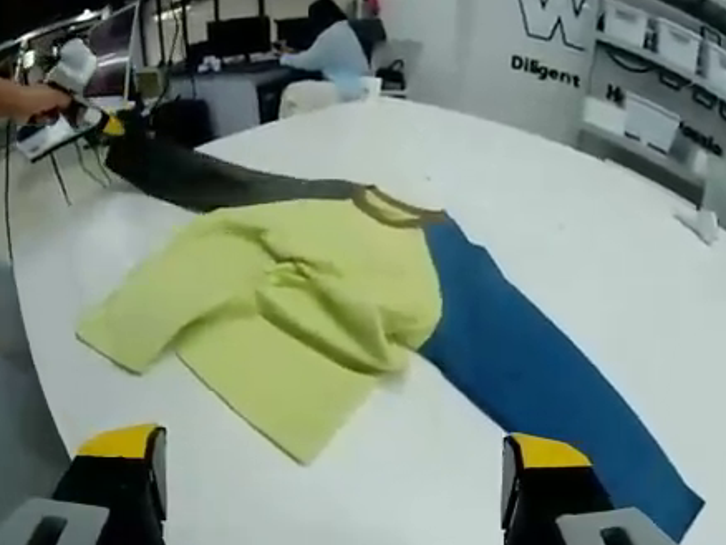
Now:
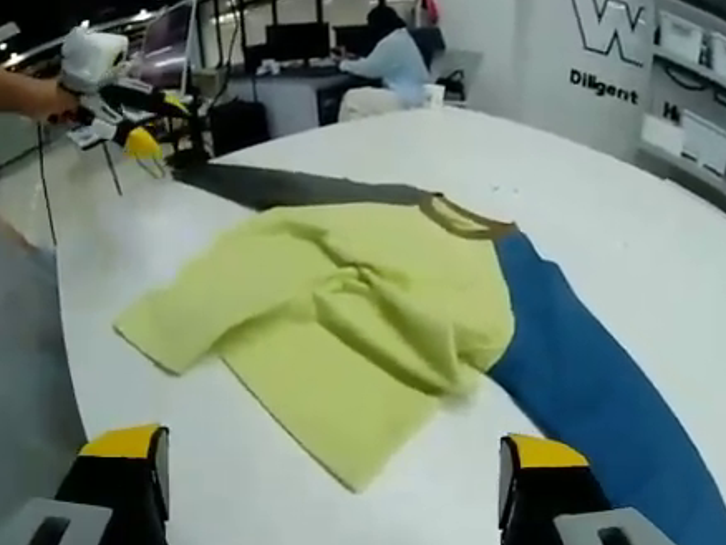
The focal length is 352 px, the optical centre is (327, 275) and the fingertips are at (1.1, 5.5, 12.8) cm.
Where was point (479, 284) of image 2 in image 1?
[410, 270]
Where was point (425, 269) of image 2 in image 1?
[358, 259]
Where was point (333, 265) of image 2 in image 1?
[273, 261]
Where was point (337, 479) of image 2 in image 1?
[287, 454]
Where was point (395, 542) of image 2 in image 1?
[346, 509]
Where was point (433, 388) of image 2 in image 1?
[368, 368]
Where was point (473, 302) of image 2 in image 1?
[403, 287]
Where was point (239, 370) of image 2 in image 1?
[193, 365]
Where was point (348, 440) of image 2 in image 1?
[296, 420]
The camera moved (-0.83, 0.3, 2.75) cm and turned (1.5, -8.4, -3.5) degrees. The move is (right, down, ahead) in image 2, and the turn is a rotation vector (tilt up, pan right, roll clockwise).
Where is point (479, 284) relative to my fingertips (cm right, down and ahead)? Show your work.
Match in image 1: (410, 270)
Lens distortion: too large to triangulate
Depth by eye ≈ 30.9 cm
Right of the camera ≈ 14.3 cm
Down from the camera ≈ 0.8 cm
Offset = (right, down, depth) − fingertips = (14.3, 0.8, 30.9) − (1.1, 5.5, 12.8) = (13.2, -4.7, 18.1) cm
Is that point where the fingertips would close? no
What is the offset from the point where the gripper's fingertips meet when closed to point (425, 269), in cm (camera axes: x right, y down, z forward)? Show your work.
Match in image 1: (358, 259)
Lens distortion: too large to triangulate
Depth by eye ≈ 32.4 cm
Right of the camera ≈ 9.2 cm
Down from the camera ≈ -0.6 cm
Offset = (right, down, depth) − fingertips = (9.2, -0.6, 32.4) − (1.1, 5.5, 12.8) = (8.1, -6.1, 19.6) cm
Is that point where the fingertips would close? no
